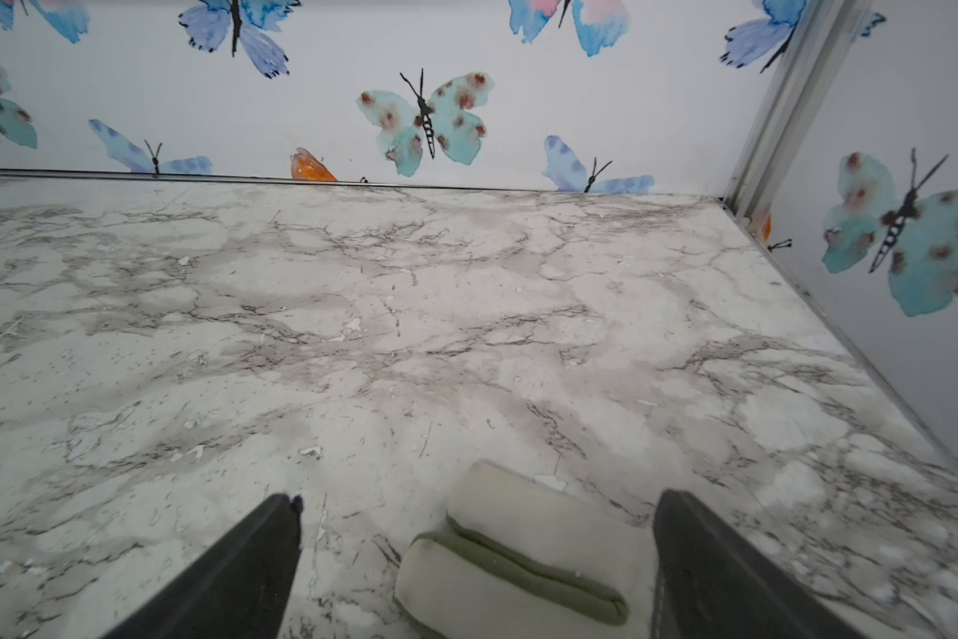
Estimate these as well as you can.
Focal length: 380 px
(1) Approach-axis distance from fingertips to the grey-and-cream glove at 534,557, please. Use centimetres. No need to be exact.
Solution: approx. 3 centimetres
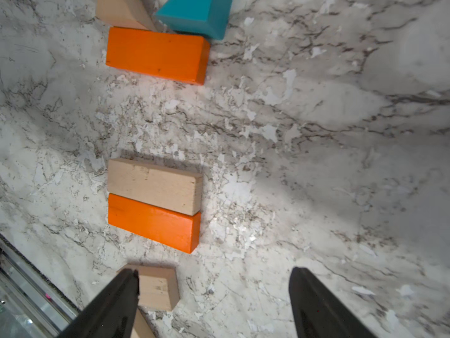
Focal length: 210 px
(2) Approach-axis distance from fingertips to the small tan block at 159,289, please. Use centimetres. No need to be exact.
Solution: approx. 6 centimetres
